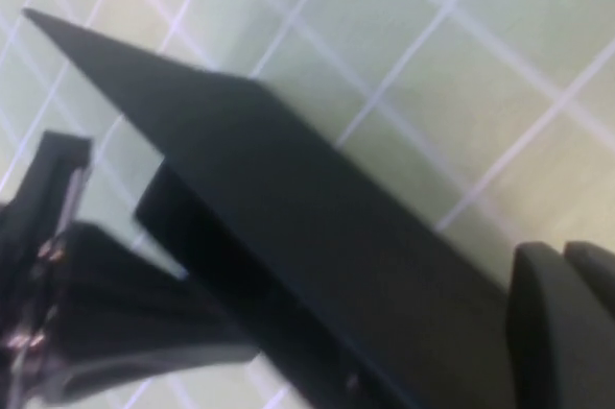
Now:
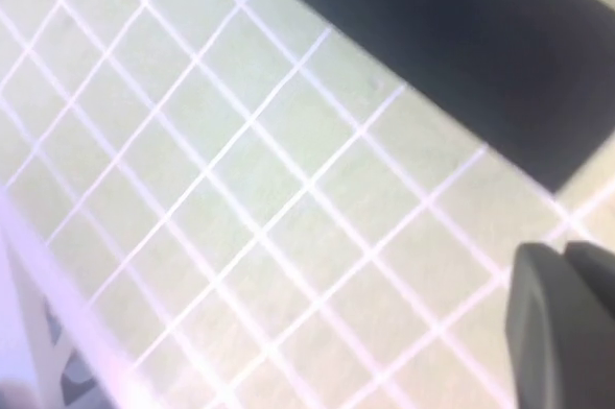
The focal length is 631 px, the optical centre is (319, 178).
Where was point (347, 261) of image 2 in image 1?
out of view
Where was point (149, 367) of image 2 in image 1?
out of view
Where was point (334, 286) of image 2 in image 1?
out of view
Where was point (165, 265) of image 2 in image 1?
out of view
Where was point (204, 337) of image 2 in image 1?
out of view
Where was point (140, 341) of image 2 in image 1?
out of view
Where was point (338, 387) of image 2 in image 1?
out of view
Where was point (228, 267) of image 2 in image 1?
out of view
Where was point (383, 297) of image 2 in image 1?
out of view
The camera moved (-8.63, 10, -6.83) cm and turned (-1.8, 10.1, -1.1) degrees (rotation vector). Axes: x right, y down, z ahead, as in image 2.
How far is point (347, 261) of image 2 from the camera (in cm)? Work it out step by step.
Same point in image 1: out of view, so can't triangulate
Estimated depth ≈ 32.3 cm
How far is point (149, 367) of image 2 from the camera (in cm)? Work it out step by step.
Same point in image 1: out of view, so can't triangulate
Estimated depth ≈ 37.8 cm
